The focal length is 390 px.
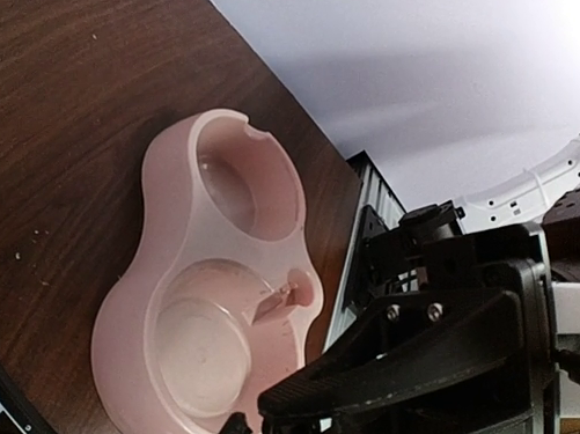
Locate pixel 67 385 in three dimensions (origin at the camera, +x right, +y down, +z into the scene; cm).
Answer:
(-13.4, 10.1, 19.4)

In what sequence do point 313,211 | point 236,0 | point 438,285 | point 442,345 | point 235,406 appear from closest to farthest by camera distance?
point 442,345, point 438,285, point 235,406, point 313,211, point 236,0

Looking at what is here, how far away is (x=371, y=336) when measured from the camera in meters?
0.135

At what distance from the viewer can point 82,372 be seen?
0.205 m

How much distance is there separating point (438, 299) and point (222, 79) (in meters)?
0.404

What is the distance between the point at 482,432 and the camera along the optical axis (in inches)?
3.63

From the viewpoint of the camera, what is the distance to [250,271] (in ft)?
0.931

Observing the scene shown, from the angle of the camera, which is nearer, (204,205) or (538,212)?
(204,205)

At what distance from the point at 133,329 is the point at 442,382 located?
6.76 inches

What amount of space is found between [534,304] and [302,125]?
480mm

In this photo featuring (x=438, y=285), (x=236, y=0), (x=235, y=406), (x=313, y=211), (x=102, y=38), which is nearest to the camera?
(x=438, y=285)

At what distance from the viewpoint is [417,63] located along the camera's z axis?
547 mm

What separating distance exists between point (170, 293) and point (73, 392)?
0.303 ft

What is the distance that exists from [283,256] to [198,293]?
76 millimetres

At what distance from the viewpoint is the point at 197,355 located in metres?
0.265

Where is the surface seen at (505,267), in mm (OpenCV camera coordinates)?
(68, 16, 110)

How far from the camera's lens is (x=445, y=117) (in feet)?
1.936

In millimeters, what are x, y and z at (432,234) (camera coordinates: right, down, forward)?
(162, 19, 424)

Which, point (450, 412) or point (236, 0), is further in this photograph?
point (236, 0)

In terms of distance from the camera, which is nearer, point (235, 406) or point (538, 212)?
point (235, 406)

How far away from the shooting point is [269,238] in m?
0.334

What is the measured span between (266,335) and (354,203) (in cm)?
32.4

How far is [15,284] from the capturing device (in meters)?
0.194
